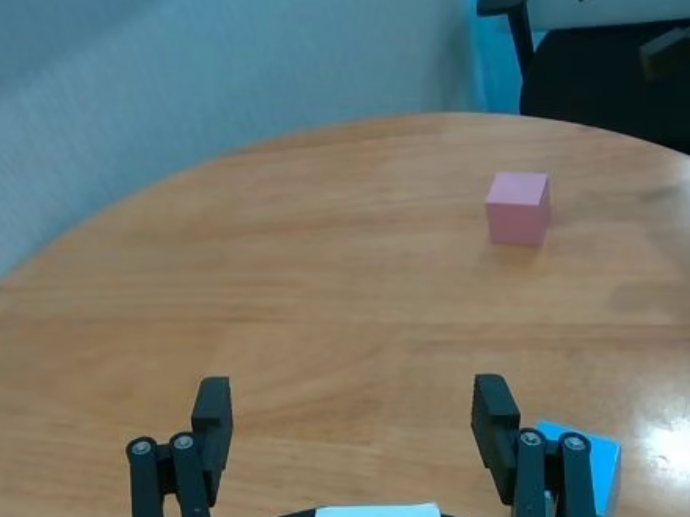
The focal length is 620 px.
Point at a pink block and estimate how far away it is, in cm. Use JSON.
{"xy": [519, 196], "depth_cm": 34.5}
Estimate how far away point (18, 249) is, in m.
0.507
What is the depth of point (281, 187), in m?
0.483
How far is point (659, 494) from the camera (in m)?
0.233
